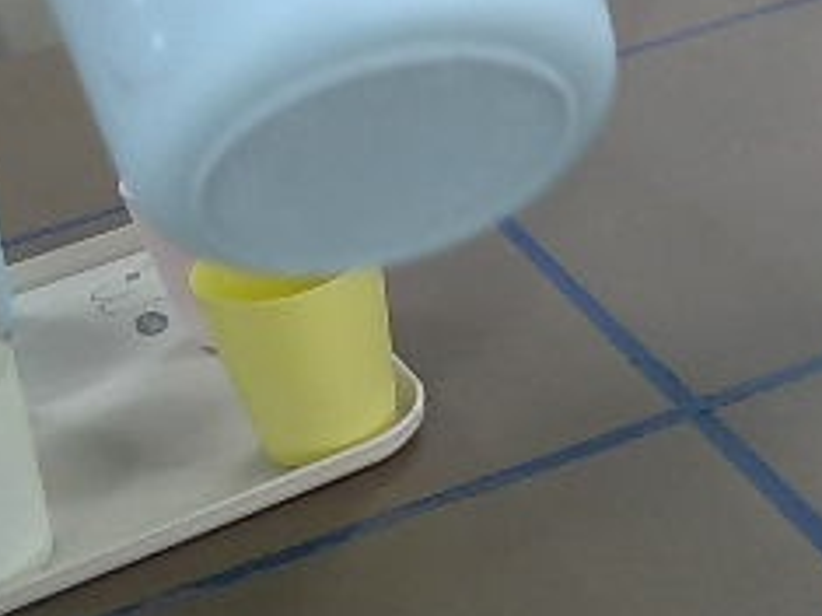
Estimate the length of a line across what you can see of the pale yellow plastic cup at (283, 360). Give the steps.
Actual size ≈ 6.4 cm
Endpoints: (226, 366), (390, 349)
Size in the image = √((390 - 226)² + (366 - 349)²) = 165 px
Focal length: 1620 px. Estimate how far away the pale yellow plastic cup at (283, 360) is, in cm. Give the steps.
Depth = focal length × actual size / size in the image = 1620 × 6.4 / 165 = 62.8 cm
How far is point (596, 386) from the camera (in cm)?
66.6
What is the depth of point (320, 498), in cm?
63.0
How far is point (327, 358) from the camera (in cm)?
61.7
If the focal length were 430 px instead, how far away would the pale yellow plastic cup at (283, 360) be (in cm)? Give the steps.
Depth = focal length × actual size / size in the image = 430 × 6.4 / 165 = 16.7 cm
